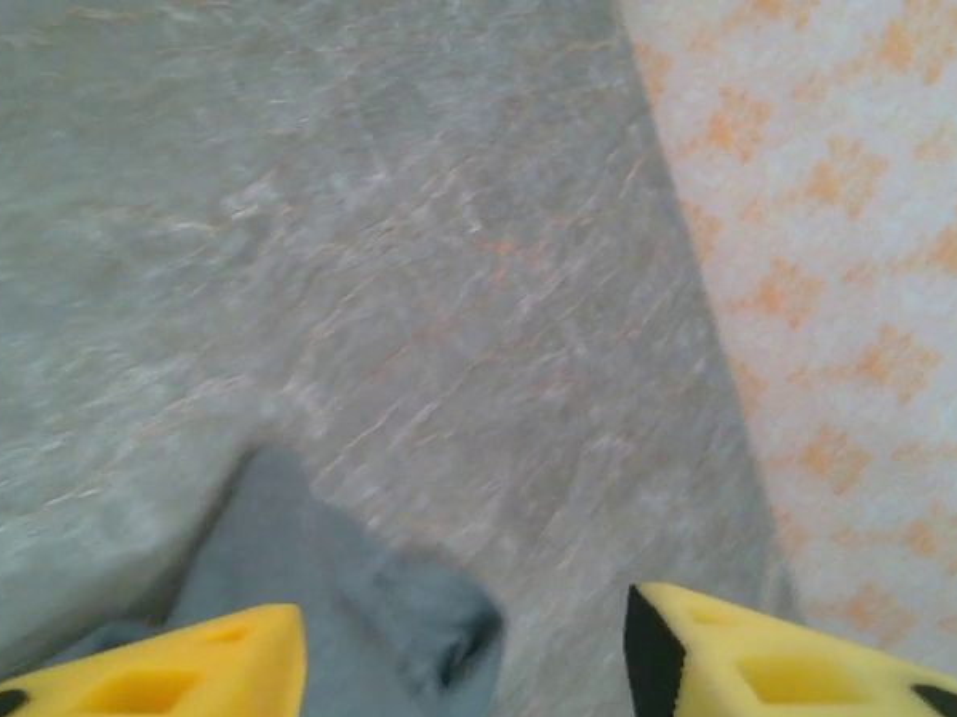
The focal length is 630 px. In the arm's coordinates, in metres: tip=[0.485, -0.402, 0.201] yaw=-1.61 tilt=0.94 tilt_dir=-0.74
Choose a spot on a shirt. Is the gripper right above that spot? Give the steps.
Shirt: pixel (352, 642)
Where the gripper would land: (146, 563)
Error right in the picture: about 0.086 m
Error up in the picture: about -0.037 m
Picture right, in the arm's axes = (cos(yaw), sin(yaw)) = (cos(-1.61), sin(-1.61)) = (-0.039, -0.999)
Picture up, in the arm's axes = (-sin(yaw), cos(yaw)) = (0.999, -0.039)
Move = error right * picture right + error up * picture up = 0.086 * (-0.039, -0.999) + (-0.037) * (0.999, -0.039) = (-0.040, -0.084) m
New position = tip + move = (0.485, -0.402) + (-0.040, -0.084) = (0.445, -0.486) m
Length of the move = sqrt((-0.040)^2 + (-0.084)^2) = 0.093 m
Lined up (within 0.02 m)? 0.093 >= 0.02, so no
